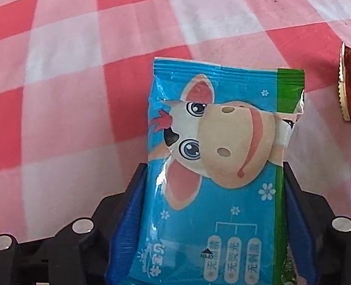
**Depth estimate for the surface at <299, 222>, please. Measure in centimeters.**
The surface at <299, 222> lies at roughly 8.4 centimeters from the camera.

**Depth estimate for the checked tablecloth at <66, 69>, please. Measure in centimeters.**
The checked tablecloth at <66, 69> lies at roughly 17.3 centimeters from the camera.

**Depth estimate for the blue cow-print packet at <222, 190>, please. Measure in centimeters.**
The blue cow-print packet at <222, 190> lies at roughly 10.9 centimeters from the camera.

**Depth estimate for the surface at <310, 171>, please. Measure in centimeters.**
The surface at <310, 171> lies at roughly 13.4 centimeters from the camera.

**Depth estimate for the surface at <208, 238>, please. Measure in centimeters.**
The surface at <208, 238> lies at roughly 10.2 centimeters from the camera.

**Depth estimate for the surface at <182, 269>, please. Measure in centimeters.**
The surface at <182, 269> lies at roughly 9.8 centimeters from the camera.

**How far does the camera sit from the surface at <274, 222> (centimeters)?**
Looking through the camera, the surface at <274, 222> is about 10.0 centimeters away.

